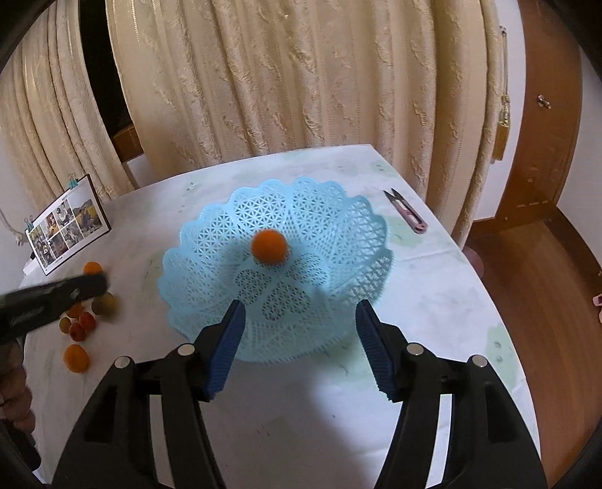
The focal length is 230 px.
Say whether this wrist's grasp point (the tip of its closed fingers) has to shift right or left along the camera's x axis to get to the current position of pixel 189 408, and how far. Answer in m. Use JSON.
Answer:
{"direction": "left", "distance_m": 0.031}

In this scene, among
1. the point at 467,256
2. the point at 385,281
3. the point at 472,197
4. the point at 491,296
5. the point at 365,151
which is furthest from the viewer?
the point at 467,256

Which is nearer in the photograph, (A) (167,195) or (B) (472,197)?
(A) (167,195)

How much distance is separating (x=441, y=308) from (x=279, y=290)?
160 mm

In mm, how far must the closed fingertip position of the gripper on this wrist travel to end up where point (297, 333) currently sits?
49

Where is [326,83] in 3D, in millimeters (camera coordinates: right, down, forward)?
(84, -475, 550)

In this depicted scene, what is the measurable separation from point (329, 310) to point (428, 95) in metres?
0.674

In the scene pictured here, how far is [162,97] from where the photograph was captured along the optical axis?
492 millimetres

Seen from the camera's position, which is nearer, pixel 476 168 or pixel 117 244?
pixel 117 244

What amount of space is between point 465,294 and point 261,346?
0.199 meters

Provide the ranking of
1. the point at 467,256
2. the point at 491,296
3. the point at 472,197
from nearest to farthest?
the point at 472,197
the point at 491,296
the point at 467,256

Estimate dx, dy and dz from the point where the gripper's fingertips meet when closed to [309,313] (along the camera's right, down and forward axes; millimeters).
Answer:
(9, 23, 73)

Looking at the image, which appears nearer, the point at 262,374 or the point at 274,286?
the point at 262,374

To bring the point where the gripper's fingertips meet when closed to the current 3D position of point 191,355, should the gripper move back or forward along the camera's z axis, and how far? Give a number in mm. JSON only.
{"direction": "back", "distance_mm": 59}

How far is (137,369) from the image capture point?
0.062 metres

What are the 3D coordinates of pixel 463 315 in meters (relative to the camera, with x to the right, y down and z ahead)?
(0.157, 0.065, 0.172)

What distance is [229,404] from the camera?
15.1 cm

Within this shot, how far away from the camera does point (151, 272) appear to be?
0.274m

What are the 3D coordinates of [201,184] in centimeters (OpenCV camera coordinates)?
(-19.5, -12.6, 42.8)

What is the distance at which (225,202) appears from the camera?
0.362 metres

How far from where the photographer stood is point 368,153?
42.0 centimetres

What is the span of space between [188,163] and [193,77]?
0.303 meters

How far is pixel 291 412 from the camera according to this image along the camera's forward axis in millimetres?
143

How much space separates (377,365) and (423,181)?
0.784 m

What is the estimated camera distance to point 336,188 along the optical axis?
0.249 metres

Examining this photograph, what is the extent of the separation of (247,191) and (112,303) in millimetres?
247

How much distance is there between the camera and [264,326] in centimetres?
19.4
